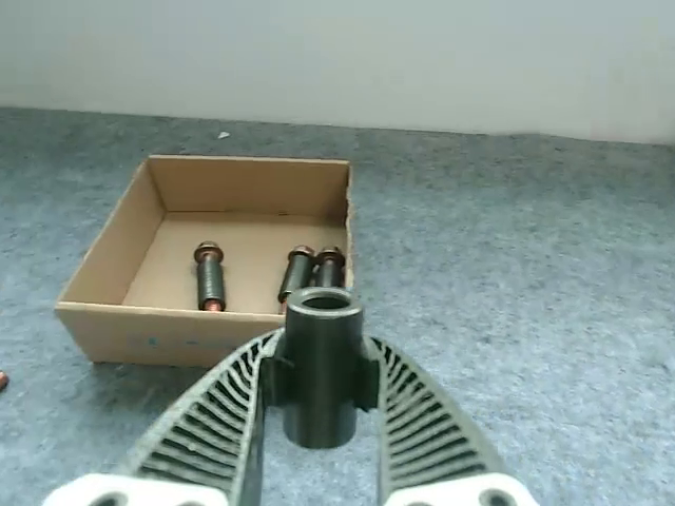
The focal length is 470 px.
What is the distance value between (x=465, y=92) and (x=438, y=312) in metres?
0.243

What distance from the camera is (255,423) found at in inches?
3.62

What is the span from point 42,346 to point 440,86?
1.262ft

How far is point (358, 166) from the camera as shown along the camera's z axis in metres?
0.440

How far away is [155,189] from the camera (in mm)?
367

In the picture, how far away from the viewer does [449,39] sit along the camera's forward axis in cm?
42.2

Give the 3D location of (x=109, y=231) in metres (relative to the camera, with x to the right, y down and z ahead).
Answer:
(-0.153, -0.014, 0.303)

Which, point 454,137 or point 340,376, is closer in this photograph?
point 340,376

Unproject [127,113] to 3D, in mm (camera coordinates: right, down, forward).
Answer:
(-235, -148, 505)

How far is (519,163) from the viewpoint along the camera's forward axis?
44.3cm

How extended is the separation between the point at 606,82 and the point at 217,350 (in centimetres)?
41.1

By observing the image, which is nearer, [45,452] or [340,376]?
[340,376]

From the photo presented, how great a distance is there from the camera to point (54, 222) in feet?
1.245

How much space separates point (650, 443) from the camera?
25.3 cm

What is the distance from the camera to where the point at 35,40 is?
0.456 meters

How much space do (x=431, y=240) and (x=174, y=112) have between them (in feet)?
1.021

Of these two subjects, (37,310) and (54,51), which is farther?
(54,51)

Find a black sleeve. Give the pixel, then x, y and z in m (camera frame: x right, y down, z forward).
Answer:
(322, 317), at (-0.006, 0.014, 0.102)
